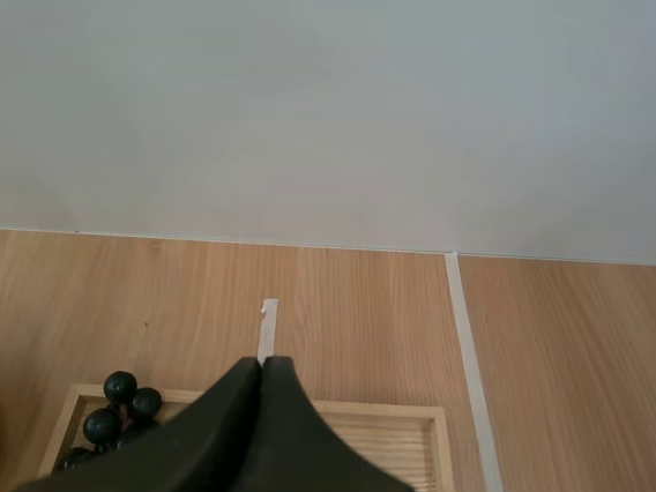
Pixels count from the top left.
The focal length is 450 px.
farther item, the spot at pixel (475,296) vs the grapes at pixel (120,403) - the spot at pixel (475,296)
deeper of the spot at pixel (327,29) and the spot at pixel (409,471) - the spot at pixel (409,471)
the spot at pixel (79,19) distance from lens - 253 mm
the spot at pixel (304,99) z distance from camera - 295 mm
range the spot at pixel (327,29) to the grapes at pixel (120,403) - 266 mm
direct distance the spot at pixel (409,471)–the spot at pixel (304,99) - 258 mm
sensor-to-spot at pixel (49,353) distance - 339 mm
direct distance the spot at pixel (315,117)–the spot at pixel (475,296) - 212 mm
